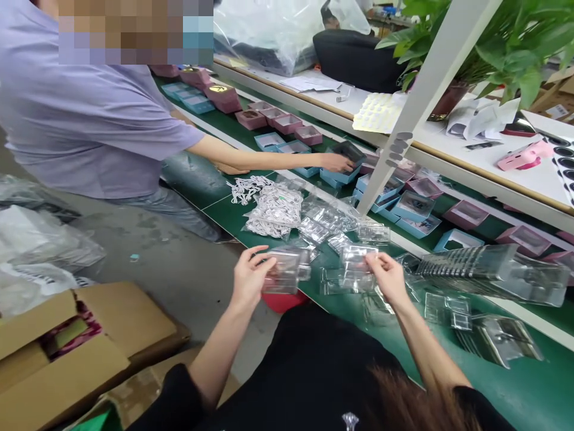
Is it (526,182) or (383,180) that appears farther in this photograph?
(383,180)

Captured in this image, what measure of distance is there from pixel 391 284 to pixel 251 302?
0.245 metres

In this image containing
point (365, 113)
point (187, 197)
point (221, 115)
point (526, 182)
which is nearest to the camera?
point (526, 182)

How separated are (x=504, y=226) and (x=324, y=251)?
0.858 metres

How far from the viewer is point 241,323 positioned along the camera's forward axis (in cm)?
33.7

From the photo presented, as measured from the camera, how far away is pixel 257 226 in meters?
0.767

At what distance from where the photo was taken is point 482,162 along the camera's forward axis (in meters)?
0.293

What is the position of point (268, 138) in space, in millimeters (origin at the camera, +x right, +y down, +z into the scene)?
(-94, -565, 1101)

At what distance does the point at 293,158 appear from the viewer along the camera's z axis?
0.610 m

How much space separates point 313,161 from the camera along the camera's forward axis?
621 millimetres

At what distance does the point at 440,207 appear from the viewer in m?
0.752

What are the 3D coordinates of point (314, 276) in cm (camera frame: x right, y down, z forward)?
(9.0, 26.5, 61.1)

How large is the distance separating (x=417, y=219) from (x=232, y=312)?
0.689m

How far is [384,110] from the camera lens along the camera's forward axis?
40.6 cm

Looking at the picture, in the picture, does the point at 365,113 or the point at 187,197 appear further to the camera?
the point at 187,197

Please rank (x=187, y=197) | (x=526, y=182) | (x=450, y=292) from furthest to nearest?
(x=187, y=197), (x=450, y=292), (x=526, y=182)

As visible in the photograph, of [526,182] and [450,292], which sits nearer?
[526,182]

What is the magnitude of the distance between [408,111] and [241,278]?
48.7 centimetres

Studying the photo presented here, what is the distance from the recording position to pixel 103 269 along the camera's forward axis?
189.3cm

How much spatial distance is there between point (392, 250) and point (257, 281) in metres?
0.547

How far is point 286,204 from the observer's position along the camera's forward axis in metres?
0.722

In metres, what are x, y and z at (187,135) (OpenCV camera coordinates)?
(-0.231, -0.258, 0.527)

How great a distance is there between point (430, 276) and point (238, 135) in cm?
156.9
